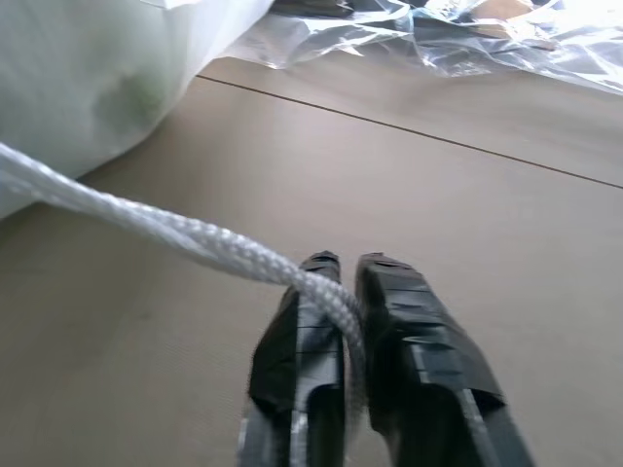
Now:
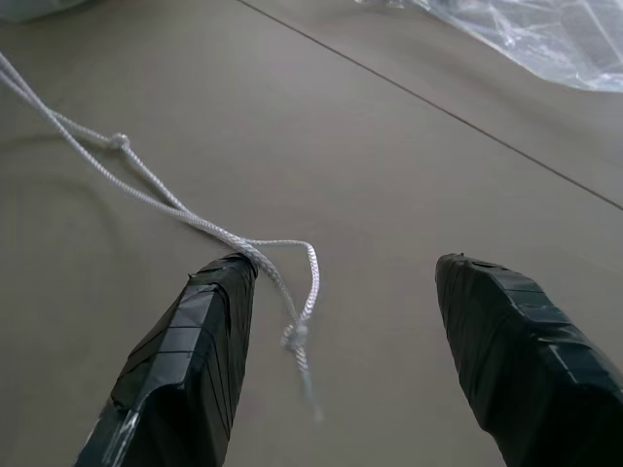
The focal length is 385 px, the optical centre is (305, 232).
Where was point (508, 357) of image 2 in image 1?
on the gripper
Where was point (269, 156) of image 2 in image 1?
hidden
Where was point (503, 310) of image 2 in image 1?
on the gripper
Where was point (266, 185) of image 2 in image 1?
hidden
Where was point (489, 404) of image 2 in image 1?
on the gripper
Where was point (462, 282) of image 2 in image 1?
on the gripper
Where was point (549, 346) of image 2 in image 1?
on the gripper
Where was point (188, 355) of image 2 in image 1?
on the gripper
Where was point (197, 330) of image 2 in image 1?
on the gripper
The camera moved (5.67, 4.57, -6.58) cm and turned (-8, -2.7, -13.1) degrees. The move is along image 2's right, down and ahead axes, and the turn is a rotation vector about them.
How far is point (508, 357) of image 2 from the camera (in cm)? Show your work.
In image 1: it moves with the camera, so can't triangulate
Depth by eye ≈ 6.7 cm
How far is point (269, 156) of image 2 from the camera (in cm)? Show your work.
In image 1: hidden, so can't triangulate
Depth by eye ≈ 22.9 cm
